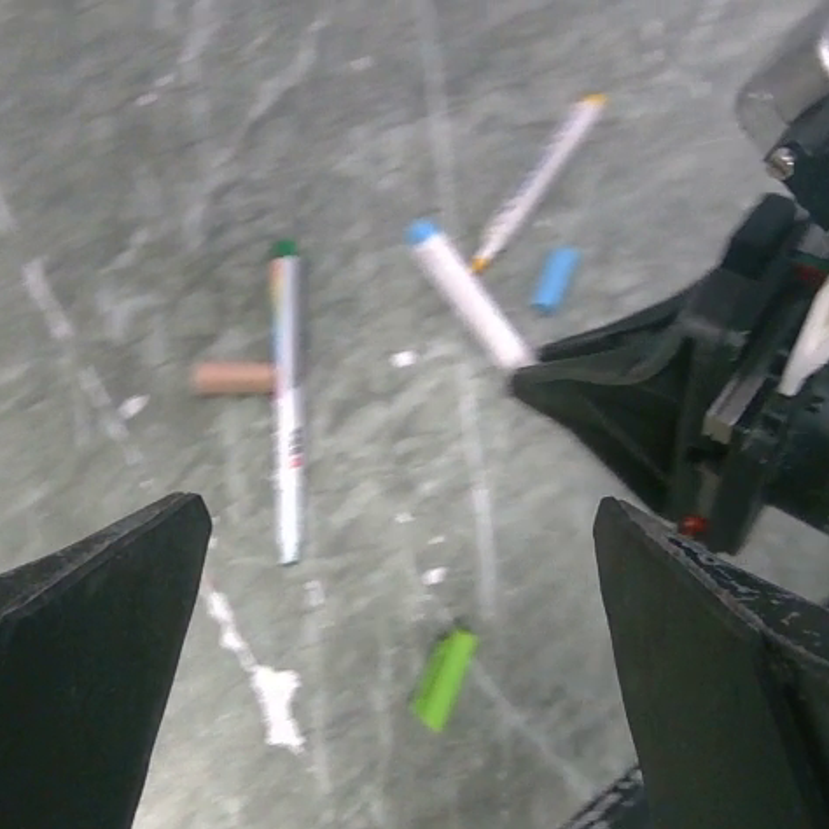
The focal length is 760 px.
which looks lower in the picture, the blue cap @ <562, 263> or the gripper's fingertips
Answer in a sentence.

In the picture, the gripper's fingertips appear lower than the blue cap @ <562, 263>.

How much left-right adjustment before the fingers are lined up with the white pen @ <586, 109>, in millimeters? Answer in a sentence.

The off-center distance of the white pen @ <586, 109> from the gripper centerline is 80 mm right.

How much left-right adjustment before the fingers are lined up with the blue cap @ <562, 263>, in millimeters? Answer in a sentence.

The off-center distance of the blue cap @ <562, 263> from the gripper centerline is 66 mm right.

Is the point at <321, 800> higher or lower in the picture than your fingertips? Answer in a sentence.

In the picture, the point at <321, 800> appears lower than the fingertips.

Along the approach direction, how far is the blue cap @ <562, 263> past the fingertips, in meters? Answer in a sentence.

The forward distance from the fingertips along the gripper's axis to the blue cap @ <562, 263> is 0.200 m.

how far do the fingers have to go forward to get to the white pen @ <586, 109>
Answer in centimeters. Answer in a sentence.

Along where the gripper points, the separation between its tips and the white pen @ <586, 109> is 26.9 cm.

